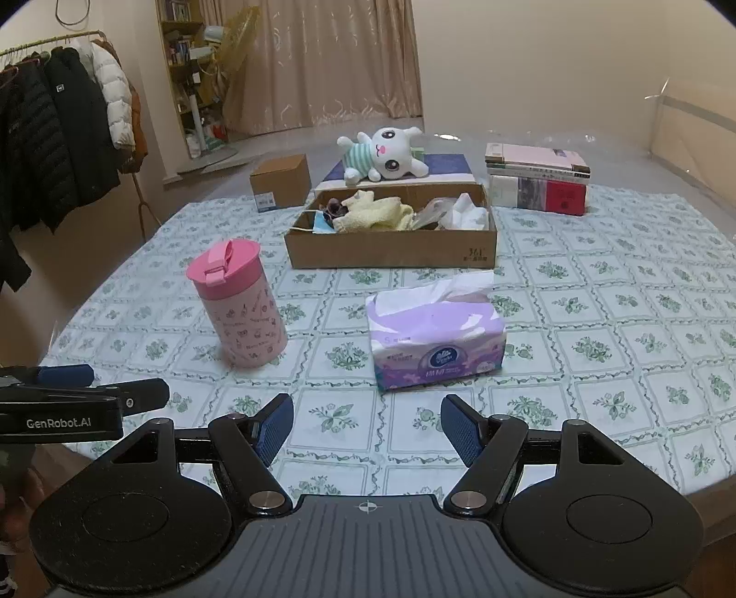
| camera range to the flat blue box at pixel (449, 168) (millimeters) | 739 |
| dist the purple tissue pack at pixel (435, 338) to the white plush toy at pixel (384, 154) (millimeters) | 507 |
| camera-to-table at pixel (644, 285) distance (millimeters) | 421 |
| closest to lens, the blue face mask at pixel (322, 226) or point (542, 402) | point (542, 402) |
